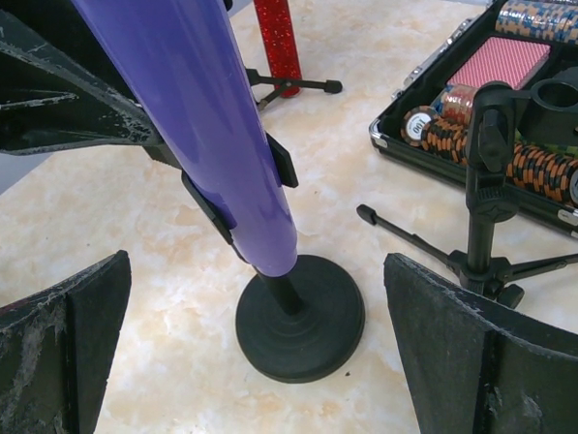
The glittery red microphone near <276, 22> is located 40 centimetres from the end effector's fingertips.
